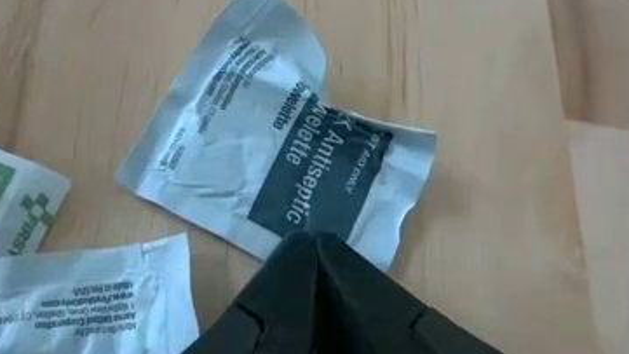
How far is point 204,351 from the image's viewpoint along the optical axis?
0.062 metres

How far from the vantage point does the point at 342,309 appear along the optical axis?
8.0 cm

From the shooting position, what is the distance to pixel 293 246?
0.316 feet

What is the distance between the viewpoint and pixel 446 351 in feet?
0.215

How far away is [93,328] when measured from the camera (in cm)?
8.2

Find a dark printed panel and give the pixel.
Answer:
(317, 180)

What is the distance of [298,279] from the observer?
0.084 metres

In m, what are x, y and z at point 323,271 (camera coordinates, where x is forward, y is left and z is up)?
(0.089, -0.001, -0.015)

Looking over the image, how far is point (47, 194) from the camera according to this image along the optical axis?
0.293ft

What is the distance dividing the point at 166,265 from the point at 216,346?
2.7 centimetres

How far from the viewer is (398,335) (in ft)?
0.226

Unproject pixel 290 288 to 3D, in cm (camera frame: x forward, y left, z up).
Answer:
(8.1, 0.4, -1.6)
